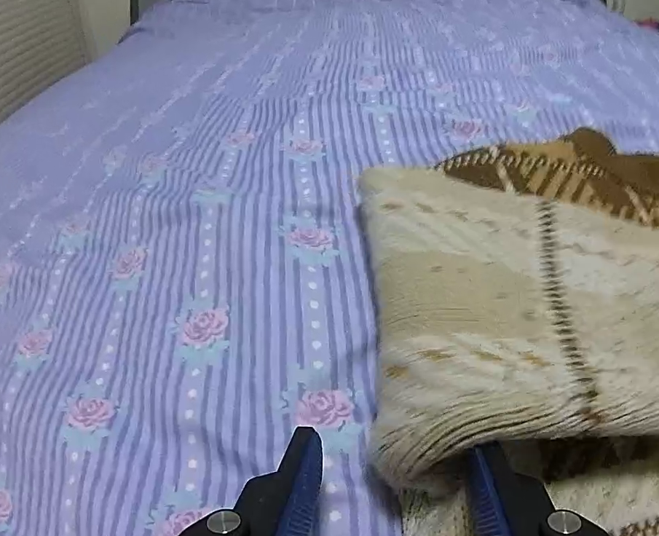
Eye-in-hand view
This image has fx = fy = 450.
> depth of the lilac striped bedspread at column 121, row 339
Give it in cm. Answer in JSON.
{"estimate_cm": 18.9}
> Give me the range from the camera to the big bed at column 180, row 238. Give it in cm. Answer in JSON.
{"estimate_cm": 23.1}
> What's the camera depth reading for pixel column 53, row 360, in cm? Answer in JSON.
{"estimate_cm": 18.5}
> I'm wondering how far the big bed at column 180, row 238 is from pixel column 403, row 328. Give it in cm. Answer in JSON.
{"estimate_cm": 13.9}
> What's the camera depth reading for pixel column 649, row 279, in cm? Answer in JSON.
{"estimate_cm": 15.8}
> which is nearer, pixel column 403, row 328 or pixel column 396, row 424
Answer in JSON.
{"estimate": "pixel column 396, row 424"}
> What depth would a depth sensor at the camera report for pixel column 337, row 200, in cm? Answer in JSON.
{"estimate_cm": 23.6}
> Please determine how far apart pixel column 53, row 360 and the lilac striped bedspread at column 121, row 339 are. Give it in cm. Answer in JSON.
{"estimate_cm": 4.1}
